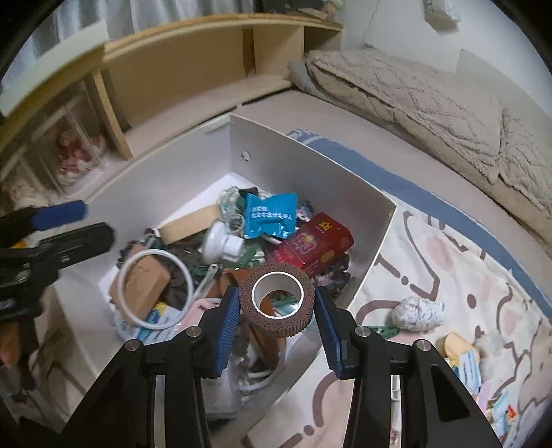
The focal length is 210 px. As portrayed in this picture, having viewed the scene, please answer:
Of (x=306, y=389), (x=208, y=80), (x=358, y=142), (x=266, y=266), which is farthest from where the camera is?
(x=208, y=80)

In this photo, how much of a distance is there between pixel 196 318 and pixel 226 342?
114mm

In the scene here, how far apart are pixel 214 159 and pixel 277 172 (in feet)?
0.34

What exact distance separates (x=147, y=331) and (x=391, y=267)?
1.042 feet

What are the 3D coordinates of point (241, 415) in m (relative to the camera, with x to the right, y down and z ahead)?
(-0.032, 0.154, 0.134)

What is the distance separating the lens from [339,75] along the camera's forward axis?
0.51 meters

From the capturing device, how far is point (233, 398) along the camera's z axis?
148 millimetres

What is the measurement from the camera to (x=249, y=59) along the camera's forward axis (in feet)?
2.24

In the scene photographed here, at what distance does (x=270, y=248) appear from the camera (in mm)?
247

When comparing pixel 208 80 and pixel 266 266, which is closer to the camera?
pixel 266 266

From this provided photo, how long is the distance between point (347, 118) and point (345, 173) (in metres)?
0.45

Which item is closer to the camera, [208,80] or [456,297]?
[456,297]

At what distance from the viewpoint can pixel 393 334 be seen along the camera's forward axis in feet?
0.70

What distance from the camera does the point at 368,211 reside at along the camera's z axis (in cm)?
22.6

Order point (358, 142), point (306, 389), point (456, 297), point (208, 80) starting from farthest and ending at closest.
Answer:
point (208, 80) > point (358, 142) > point (456, 297) > point (306, 389)

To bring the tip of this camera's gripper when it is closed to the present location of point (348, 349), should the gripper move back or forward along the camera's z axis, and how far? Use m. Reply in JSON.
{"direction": "back", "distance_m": 0.059}

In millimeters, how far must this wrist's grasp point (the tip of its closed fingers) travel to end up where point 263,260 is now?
118

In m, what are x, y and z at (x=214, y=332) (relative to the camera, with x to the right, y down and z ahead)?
(-0.026, 0.039, 0.078)

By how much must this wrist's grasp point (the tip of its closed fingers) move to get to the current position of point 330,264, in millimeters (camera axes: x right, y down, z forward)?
(53, -9, 85)

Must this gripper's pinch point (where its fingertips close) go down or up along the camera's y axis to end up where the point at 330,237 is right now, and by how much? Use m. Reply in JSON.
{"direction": "up", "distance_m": 0.036}

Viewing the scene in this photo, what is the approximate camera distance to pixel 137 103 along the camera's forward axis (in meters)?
0.46

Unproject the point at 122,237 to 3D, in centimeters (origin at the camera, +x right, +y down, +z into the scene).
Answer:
(-20.9, 0.0, 23.3)

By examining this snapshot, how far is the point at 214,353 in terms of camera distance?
68 mm

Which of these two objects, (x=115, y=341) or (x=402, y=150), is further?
(x=402, y=150)

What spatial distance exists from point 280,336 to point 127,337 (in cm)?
18.2

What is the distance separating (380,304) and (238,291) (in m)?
0.21

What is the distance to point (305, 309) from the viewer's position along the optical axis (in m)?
0.11
